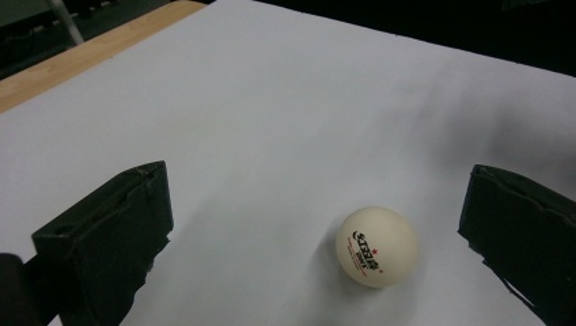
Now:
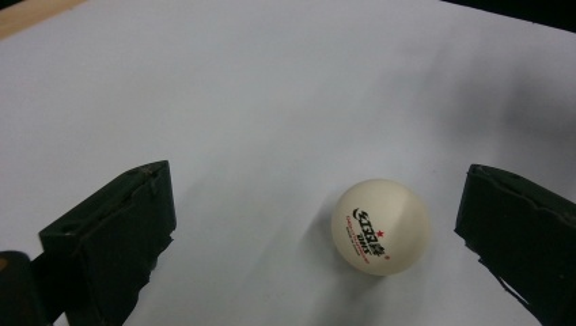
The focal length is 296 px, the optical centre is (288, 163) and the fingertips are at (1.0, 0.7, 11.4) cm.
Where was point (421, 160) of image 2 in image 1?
[415, 189]
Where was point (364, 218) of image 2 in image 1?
[361, 239]
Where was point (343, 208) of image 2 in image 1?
[344, 231]
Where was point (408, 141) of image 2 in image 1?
[403, 173]
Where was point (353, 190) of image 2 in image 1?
[353, 216]
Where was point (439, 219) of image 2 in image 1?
[430, 240]
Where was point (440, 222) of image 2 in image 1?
[431, 242]
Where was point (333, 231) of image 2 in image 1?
[337, 250]
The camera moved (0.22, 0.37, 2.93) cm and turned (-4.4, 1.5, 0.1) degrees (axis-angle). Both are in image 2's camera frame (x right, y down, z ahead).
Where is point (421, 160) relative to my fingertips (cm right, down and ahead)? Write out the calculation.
Same point in image 1: (415, 189)
Lens distortion: small
Corrected for the turn = (415, 189) rotated by (4.4, -1.5, -0.1) degrees = (405, 166)
Shift in x = 405 - 421 = -16 px
Pixels from centre = 405 - 288 = 117 px
Depth = (focal length · move right - pixels from centre · move ahead) / shift = (296 · 0.22 - 117 · 2.93) / (-16) = (65.12 - 342.81) / (-16) = -277.69 / (-16) = 17.4 cm
Right of the camera = (x - centre x) · depth / focal length = (421 - 288) · 17.4 / 296 = 7.8 cm
Down from the camera = (y - centre y) · depth / focal length = (160 - 163) · 17.4 / 296 = -0.2 cm
From the fingertips = (right, down, depth) - fingertips = (7.8, -0.2, 17.4) - (1.0, 0.7, 11.4) = (6.8, -0.9, 6.0) cm
Between the fingers? no
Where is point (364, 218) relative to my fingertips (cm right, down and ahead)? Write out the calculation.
Same point in image 1: (361, 239)
Lens distortion: small
Corrected for the turn = (361, 239) rotated by (4.4, -1.5, -0.1) degrees = (352, 215)
Shift in x = 352 - 364 = -12 px
Pixels from centre = 352 - 288 = 64 px
Depth = (focal length · move right - pixels from centre · move ahead) / shift = (296 · 0.22 - 64 · 2.93) / (-12) = (65.12 - 187.52) / (-12) = -122.4 / (-12) = 10.2 cm
Right of the camera = (x - centre x) · depth / focal length = (364 - 288) · 10.2 / 296 = 2.6 cm
Down from the camera = (y - centre y) · depth / focal length = (218 - 163) · 10.2 / 296 = 1.9 cm
From the fingertips = (right, down, depth) - fingertips = (2.6, 1.9, 10.2) - (1.0, 0.7, 11.4) = (1.6, 1.2, -1.2) cm
Between the fingers? yes
